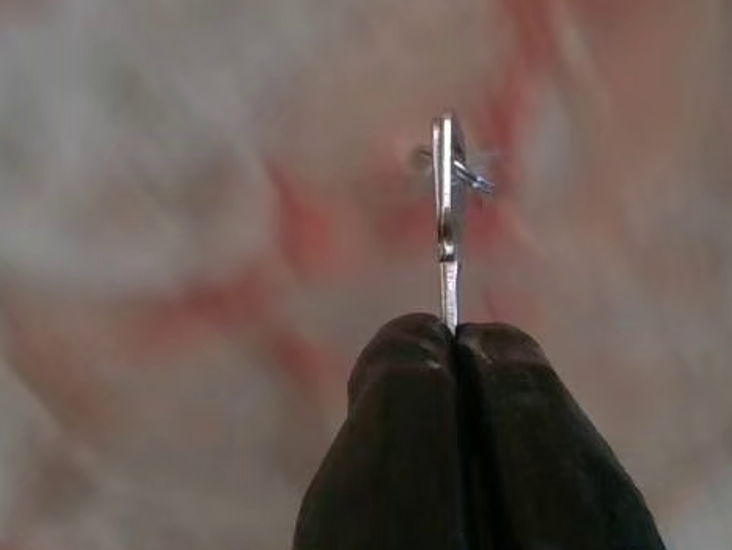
Prompt: camera to pixel <563, 506> distance pls
Response: The depth at pixel <563, 506> is 5.7 centimeters.

Prompt: Looking at this photo, what's the depth of pixel <556, 308>?
Response: The estimated depth of pixel <556, 308> from the camera is 22.1 centimeters.

Prompt: Is it pixel <461, 374> or pixel <275, 135> that's farther from the camera?
Response: Of the two, pixel <461, 374> and pixel <275, 135>, the farther is pixel <275, 135>.

Prompt: How far is pixel <523, 140> from where the picture was taken?
Response: The depth at pixel <523, 140> is 16.2 centimeters.

